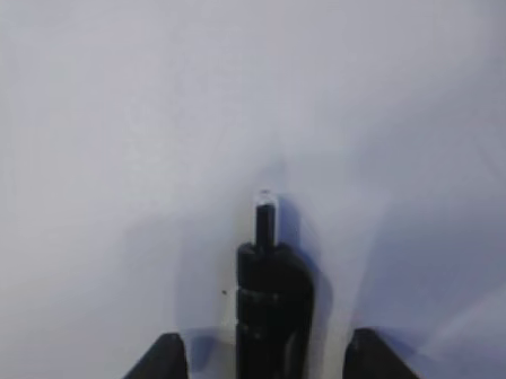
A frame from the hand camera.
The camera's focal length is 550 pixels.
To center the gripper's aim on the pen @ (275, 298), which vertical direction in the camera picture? up
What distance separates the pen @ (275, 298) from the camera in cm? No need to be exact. 11
